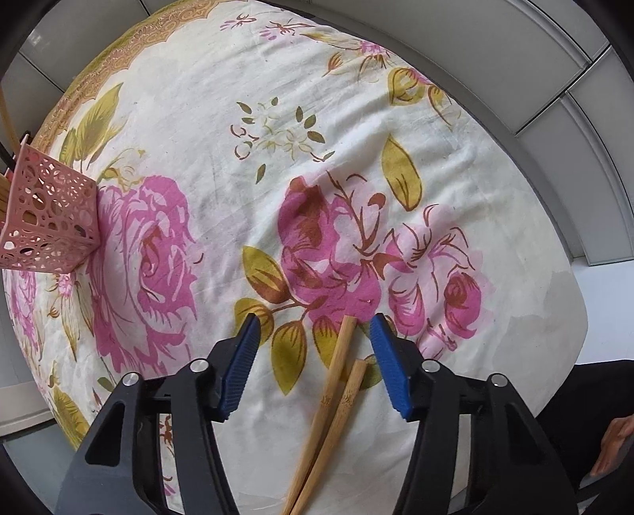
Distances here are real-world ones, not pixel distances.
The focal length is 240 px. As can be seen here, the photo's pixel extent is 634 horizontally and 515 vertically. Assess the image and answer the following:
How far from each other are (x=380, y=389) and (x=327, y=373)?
3.4 centimetres

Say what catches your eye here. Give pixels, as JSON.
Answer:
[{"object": "pink perforated holder", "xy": [48, 217]}]

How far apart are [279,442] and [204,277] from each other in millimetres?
117

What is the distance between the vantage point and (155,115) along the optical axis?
0.15 meters

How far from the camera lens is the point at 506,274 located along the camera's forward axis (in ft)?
0.43

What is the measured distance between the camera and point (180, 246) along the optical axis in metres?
0.14

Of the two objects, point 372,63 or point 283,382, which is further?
point 372,63

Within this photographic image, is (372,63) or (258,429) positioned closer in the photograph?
(258,429)

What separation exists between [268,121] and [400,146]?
0.09 m

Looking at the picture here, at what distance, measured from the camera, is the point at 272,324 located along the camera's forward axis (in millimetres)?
134

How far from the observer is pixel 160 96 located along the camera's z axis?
15.7cm

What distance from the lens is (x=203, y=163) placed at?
0.482 ft

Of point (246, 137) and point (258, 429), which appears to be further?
point (246, 137)

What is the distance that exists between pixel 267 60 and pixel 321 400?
25.8 centimetres

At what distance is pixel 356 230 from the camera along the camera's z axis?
0.451 feet

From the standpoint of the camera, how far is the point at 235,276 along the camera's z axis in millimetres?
138

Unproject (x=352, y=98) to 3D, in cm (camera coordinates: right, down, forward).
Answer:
(2.5, -11.5, 14.7)

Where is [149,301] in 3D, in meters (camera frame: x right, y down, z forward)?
(-0.115, 0.029, 0.137)
